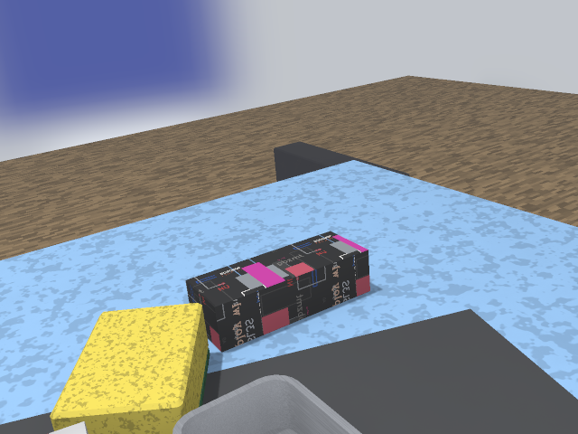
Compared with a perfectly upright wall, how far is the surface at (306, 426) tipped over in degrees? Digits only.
0

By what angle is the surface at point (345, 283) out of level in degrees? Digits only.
90

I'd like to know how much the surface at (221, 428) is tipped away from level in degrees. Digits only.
90

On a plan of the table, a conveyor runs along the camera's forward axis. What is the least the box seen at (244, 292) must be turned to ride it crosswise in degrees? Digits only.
32

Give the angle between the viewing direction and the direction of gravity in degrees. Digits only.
69

